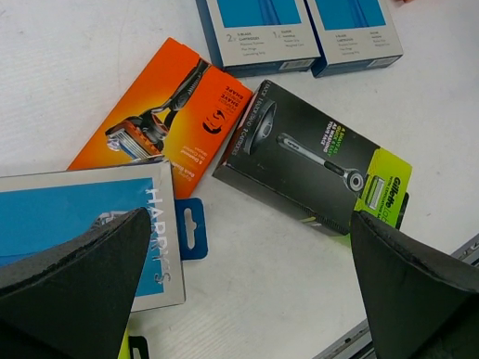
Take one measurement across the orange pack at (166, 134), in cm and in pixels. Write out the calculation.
Real size ≈ 9.8 cm
Edge pixels: (118, 101), (209, 163)
Size in pixels = √((209 − 118)² + (163 − 101)²) = 110 px
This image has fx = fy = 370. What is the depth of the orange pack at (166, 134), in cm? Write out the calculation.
Distance from the camera = focal length × real size / size in pixels = 370 × 9.8 / 110 = 33.0 cm
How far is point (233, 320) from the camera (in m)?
0.35
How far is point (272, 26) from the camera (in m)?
0.39
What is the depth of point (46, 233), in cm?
26.4
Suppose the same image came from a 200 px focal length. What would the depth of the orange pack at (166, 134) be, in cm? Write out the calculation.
Distance from the camera = focal length × real size / size in pixels = 200 × 9.8 / 110 = 17.8 cm
